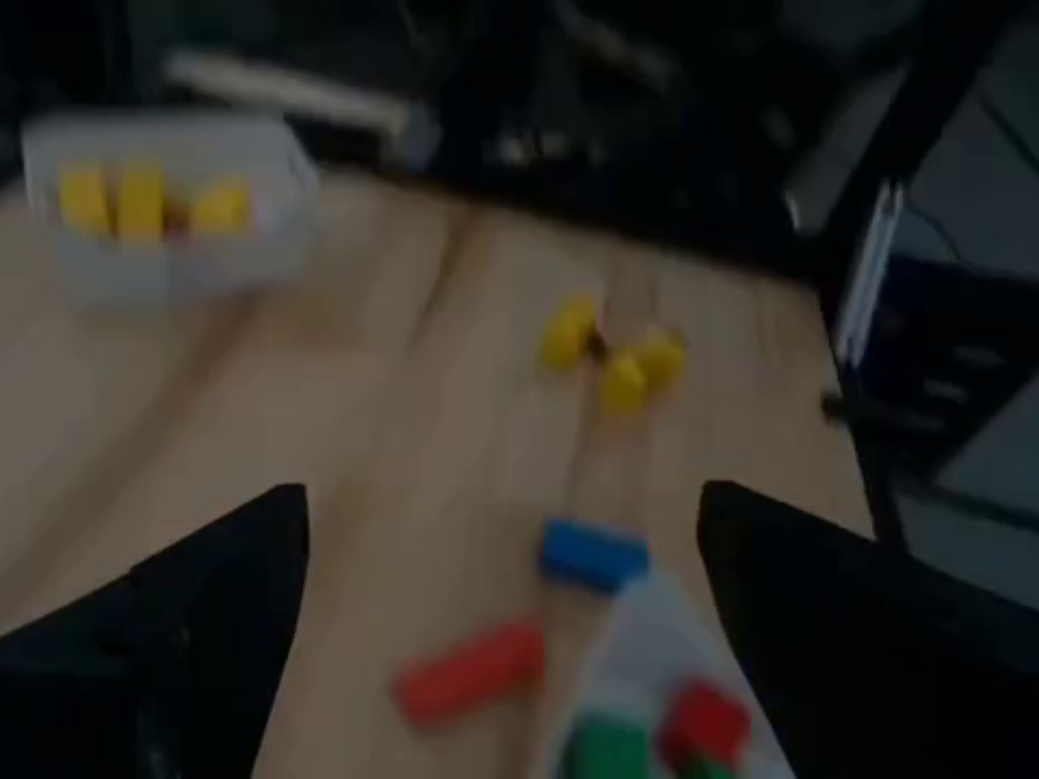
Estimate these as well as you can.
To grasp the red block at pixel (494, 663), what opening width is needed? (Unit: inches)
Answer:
1.1 inches.
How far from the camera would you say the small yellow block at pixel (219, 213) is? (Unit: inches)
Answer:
21.3 inches.
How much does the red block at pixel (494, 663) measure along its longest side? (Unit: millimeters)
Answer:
77 millimeters.
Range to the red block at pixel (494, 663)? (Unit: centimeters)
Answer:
34.1 centimeters.
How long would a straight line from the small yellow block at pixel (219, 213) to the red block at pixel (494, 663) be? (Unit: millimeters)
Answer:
391 millimeters.
